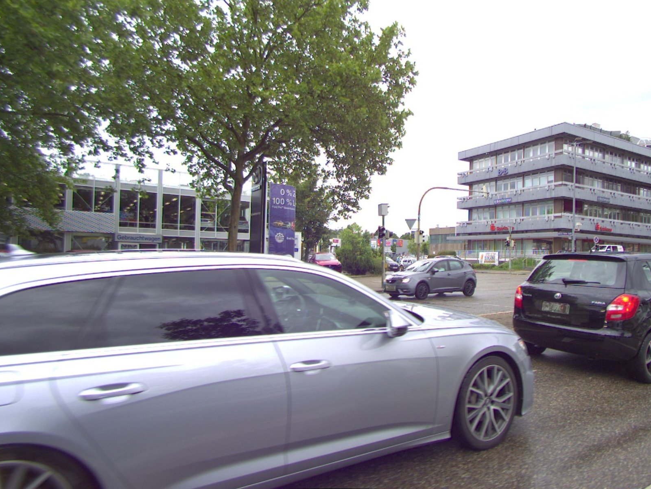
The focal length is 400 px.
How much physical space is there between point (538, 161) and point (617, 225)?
16.1 metres

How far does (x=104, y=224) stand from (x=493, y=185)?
173 feet

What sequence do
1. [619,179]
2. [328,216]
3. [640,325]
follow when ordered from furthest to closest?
[619,179], [328,216], [640,325]

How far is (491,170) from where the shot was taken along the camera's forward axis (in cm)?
5883

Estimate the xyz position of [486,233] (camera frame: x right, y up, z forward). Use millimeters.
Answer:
(23881, 1568, 58507)

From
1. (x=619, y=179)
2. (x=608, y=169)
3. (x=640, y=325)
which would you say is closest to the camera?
(x=640, y=325)

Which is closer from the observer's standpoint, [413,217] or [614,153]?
[413,217]

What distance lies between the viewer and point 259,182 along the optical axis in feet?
69.1

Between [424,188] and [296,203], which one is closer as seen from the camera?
[424,188]

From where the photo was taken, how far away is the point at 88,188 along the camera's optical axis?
25679 mm

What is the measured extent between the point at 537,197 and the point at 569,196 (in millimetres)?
3870

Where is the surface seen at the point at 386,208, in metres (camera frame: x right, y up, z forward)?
(2.94, 1.66, 19.31)

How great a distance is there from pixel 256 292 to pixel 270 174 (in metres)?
50.3

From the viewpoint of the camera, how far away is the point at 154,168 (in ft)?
89.0

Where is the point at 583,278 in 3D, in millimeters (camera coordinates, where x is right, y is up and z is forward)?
(3264, -412, 4958)

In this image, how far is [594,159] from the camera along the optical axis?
53.2 metres

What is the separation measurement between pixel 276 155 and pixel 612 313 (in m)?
14.2

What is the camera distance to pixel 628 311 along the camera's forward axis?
14.5ft

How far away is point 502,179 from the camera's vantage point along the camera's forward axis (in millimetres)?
59233

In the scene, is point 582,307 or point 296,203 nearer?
point 582,307

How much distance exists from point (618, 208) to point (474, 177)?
2101 centimetres

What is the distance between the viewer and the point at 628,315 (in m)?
4.43

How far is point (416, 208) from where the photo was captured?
2734cm
